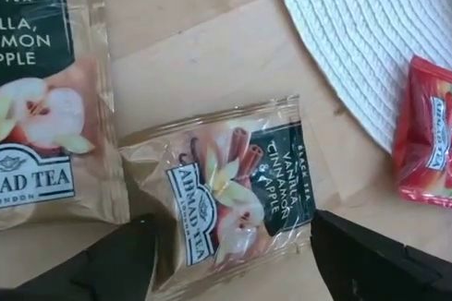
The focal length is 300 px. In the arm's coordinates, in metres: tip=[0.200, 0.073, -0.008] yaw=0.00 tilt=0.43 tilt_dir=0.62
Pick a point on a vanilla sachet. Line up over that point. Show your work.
Vanilla sachet: at (238, 198)
Spot straight below the gripper: (229, 220)
Error right in the image: about 0.000 m
Error up in the image: about 0.009 m
Image right, in the arm's axes = (cos(yaw), sin(yaw)) = (cos(0.00), sin(0.00)) = (1.000, 0.000)
Image up, in the arm's axes = (-sin(yaw), cos(yaw)) = (0.000, 1.000)
Move = error right * image right + error up * image up = 0.000 * (1.000, 0.000) + 0.009 * (0.000, 1.000) = (0.000, 0.009) m
Target = tip + move = (0.200, 0.073) + (0.000, 0.009) = (0.200, 0.082) m
Length of the move = sqrt(0.000^2 + 0.009^2) = 0.009 m
Lined up already (within 0.02 m)? 0.009 < 0.02, so yes
